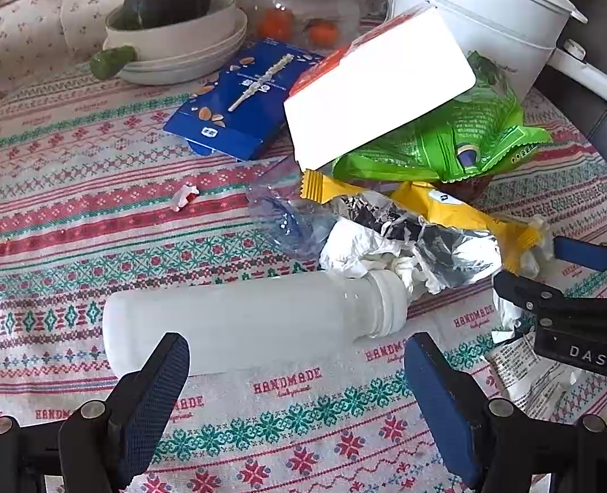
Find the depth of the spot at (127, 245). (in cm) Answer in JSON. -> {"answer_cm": 23.5}
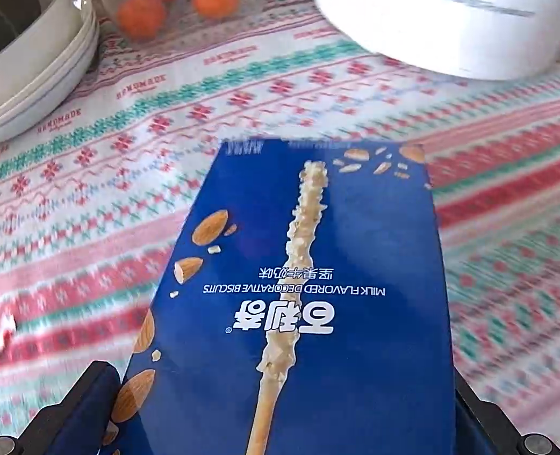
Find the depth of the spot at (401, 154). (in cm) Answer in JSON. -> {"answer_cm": 13.5}
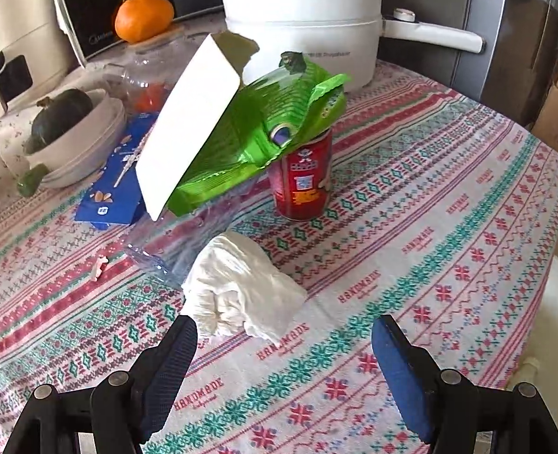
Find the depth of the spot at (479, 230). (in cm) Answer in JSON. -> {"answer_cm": 23.4}
